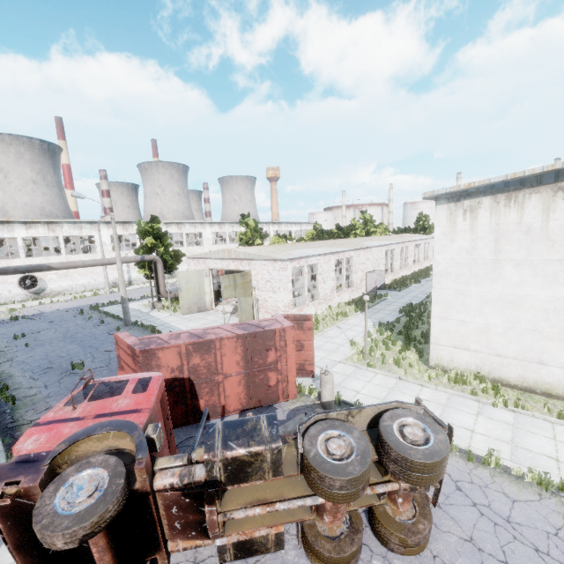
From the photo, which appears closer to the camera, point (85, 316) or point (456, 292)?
point (456, 292)

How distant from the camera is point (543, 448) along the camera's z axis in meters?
8.38

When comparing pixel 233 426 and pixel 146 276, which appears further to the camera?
pixel 146 276

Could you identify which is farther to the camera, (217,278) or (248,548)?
(217,278)

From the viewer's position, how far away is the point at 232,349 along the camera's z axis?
1035 centimetres

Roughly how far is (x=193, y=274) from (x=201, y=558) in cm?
2123

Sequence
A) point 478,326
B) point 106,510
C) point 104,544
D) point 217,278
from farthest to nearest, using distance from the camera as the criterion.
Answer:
point 217,278 → point 478,326 → point 104,544 → point 106,510

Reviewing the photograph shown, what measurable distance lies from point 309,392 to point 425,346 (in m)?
8.25

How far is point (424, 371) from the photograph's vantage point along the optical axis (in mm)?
13281

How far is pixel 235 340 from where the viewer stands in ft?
34.0

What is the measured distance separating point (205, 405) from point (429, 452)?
25.2 ft

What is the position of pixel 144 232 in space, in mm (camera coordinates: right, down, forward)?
(-14022, -5062, 28672)

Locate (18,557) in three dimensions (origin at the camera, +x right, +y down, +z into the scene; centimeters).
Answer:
(-472, 494, 505)

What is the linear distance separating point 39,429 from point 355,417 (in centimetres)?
650

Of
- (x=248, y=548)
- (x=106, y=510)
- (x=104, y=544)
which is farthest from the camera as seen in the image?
(x=248, y=548)

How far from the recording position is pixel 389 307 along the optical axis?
2472cm

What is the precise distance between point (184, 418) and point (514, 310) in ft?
43.3

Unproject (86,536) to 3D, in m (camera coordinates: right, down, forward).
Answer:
(-2.88, 3.75, 4.16)

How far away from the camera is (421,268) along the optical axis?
47.3 meters

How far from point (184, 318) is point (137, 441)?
19.8 meters

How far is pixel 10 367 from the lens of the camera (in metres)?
16.0

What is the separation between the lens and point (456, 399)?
36.0 ft

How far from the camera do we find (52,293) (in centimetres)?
3691
